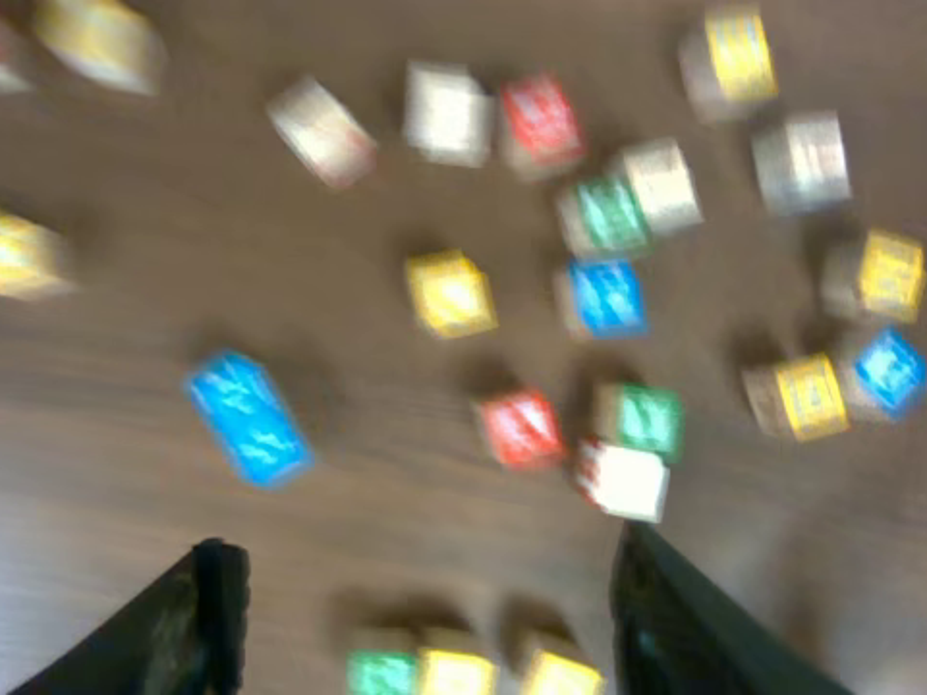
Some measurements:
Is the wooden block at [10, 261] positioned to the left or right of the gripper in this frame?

Left.

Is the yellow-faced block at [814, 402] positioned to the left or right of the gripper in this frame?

Right.

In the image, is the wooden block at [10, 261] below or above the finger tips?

Above.

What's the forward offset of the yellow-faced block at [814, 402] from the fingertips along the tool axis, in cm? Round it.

21cm.

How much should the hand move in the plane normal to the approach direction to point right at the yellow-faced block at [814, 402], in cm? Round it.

Right 22cm, down 10cm.

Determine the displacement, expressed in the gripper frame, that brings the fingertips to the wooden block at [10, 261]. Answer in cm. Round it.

Left 20cm, down 3cm, forward 23cm.

